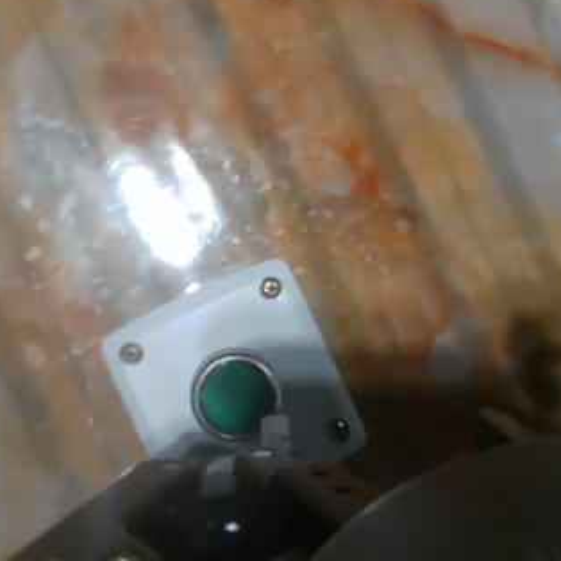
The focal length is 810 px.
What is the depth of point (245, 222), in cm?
34.8
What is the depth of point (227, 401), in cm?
26.0
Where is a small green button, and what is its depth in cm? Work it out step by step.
Position in the image: (238, 399)
Edge pixels: (208, 424), (262, 370)
Apparent size = √((262 − 208)² + (424 − 370)²) = 76 px
Real size ≈ 2.5 cm
Distance from the camera = focal length × real size ÷ apparent size = 810 × 2.5 ÷ 76 = 26.6 cm
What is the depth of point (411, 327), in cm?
35.0
